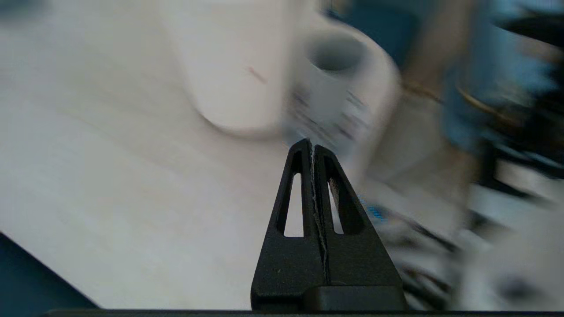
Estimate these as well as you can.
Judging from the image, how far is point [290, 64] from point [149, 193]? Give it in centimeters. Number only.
27.4
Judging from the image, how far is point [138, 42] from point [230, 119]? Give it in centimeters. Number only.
35.3
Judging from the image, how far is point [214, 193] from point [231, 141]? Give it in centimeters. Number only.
9.6
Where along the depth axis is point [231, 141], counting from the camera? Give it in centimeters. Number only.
47.2
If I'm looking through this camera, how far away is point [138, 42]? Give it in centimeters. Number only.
60.4
